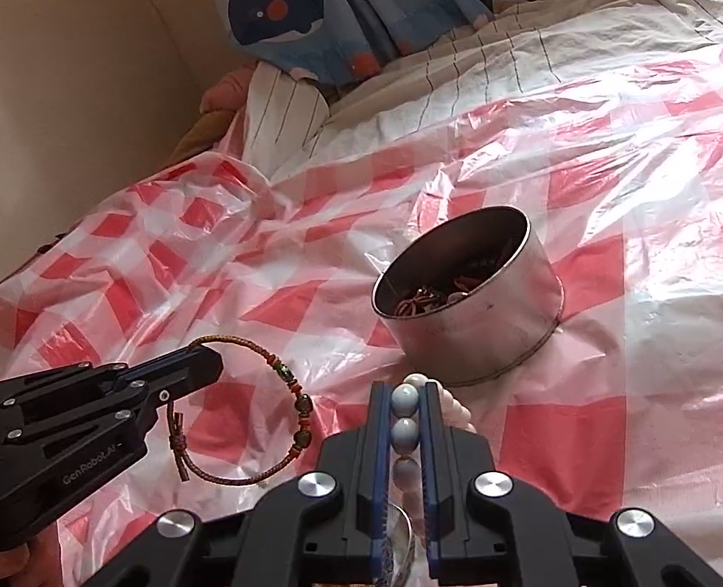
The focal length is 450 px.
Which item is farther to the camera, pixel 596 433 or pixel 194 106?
pixel 194 106

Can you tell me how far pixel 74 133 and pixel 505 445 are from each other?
1.156m

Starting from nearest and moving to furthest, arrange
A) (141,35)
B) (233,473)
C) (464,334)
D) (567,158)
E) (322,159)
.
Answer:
(464,334) < (233,473) < (567,158) < (322,159) < (141,35)

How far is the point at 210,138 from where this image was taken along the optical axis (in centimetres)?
89.0

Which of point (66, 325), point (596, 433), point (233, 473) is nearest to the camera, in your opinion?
point (596, 433)

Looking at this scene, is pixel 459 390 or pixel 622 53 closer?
pixel 459 390

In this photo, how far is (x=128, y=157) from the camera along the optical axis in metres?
1.039

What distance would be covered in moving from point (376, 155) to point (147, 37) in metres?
1.052

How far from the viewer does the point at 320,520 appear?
72 mm

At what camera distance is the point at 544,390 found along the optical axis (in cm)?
18.9

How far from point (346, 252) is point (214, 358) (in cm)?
17.6

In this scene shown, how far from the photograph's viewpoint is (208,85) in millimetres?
1237

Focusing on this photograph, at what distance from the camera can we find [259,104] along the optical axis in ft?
2.622

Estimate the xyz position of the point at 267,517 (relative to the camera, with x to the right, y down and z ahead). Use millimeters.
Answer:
(-16, 37, 68)

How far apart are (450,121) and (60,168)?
90.3cm

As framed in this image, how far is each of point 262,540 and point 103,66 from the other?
1.318 metres

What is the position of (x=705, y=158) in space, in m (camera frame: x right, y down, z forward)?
(0.227, -0.091, 0.228)

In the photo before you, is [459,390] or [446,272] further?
[446,272]

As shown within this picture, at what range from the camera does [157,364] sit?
19.8cm

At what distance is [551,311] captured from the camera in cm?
21.8

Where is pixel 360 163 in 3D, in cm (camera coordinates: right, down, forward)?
(-0.3, -16.2, 55.3)

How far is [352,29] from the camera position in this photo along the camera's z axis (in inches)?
34.16

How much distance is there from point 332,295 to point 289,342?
49mm
